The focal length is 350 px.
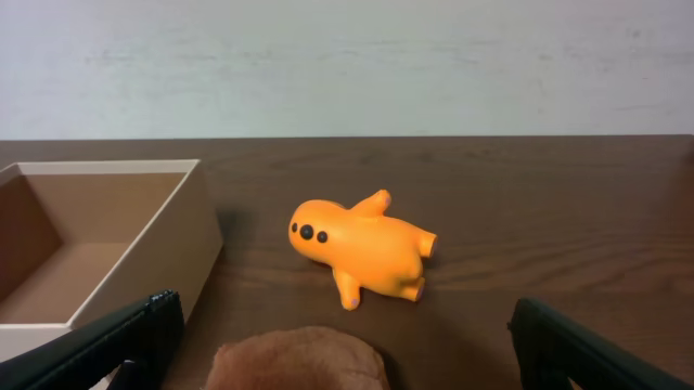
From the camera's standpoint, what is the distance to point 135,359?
7.7cm

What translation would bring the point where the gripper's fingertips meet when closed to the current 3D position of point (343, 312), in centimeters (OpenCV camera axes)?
(0.0, 6.7, 20.7)

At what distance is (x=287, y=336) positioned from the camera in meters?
0.193

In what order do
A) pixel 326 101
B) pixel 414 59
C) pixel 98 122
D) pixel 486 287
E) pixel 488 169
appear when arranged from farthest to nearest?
pixel 98 122 > pixel 326 101 > pixel 414 59 > pixel 488 169 > pixel 486 287

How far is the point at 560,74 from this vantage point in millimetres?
547

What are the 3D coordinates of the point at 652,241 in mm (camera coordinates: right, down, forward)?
(323, 50, 365)

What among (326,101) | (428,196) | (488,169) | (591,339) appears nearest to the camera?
(591,339)

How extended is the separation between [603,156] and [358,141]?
378mm

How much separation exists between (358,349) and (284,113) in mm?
474

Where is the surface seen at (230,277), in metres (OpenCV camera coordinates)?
(-0.109, 0.082, 0.339)

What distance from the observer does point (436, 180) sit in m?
0.485

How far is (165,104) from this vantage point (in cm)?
59.8

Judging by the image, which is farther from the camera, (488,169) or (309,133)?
(309,133)

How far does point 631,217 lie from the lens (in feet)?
1.312

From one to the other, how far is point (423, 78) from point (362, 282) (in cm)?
38.2

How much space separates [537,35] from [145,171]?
0.554m

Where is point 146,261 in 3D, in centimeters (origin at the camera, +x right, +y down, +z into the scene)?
(-13.5, 4.7, 24.0)

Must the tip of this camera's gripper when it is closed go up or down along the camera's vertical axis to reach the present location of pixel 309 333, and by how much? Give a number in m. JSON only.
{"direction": "down", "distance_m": 0.044}

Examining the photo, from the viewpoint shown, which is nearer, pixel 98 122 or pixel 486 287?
pixel 486 287

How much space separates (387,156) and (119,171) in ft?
1.175

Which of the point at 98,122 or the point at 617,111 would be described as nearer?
the point at 617,111

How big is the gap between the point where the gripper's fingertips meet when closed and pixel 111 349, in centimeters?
5.3

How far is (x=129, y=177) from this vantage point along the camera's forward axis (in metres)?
0.335

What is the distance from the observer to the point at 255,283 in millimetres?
332

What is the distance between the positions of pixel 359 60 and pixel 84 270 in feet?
1.472

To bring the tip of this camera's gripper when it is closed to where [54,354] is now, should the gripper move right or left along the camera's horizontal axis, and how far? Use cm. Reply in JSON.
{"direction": "left", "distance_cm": 5.0}

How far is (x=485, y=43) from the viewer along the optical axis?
0.528m
